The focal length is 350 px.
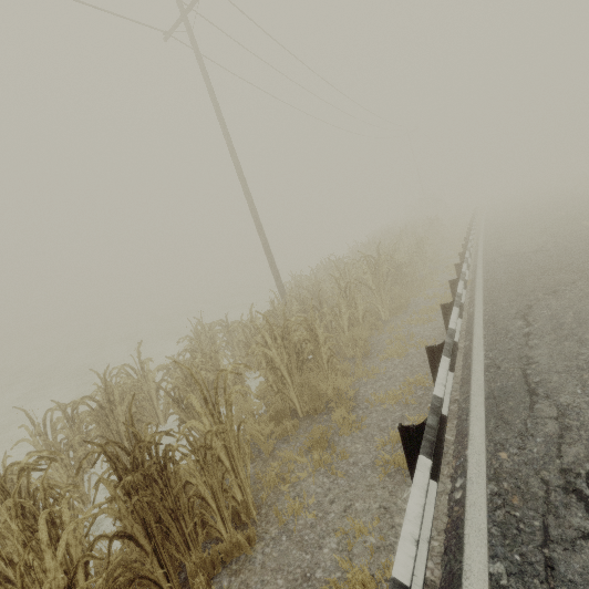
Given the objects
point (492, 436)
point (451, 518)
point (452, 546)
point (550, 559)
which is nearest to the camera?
point (550, 559)

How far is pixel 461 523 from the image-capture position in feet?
10.1

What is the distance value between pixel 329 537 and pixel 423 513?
157 cm

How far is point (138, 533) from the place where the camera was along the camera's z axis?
2.96 m

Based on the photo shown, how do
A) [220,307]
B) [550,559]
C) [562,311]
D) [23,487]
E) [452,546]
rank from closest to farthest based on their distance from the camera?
1. [550,559]
2. [452,546]
3. [23,487]
4. [562,311]
5. [220,307]

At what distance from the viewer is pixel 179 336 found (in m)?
19.7

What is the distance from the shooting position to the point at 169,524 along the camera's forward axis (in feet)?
10.4

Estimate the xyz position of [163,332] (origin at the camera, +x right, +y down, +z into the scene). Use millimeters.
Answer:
(-8762, 2579, 23037)

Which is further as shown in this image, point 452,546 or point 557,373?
point 557,373

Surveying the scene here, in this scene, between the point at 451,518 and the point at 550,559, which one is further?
the point at 451,518

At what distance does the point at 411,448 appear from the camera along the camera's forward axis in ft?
10.8

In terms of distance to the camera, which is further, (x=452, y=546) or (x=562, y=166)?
(x=562, y=166)

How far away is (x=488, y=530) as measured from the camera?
9.57ft

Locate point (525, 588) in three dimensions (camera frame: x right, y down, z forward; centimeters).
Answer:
(154, 198, 243)

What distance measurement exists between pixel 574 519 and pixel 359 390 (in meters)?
3.64

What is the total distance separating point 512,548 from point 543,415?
1.85 meters

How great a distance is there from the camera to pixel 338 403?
18.2 feet

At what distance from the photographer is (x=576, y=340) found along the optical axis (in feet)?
18.1

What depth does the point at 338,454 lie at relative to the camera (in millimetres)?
4658

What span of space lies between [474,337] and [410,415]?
263 cm
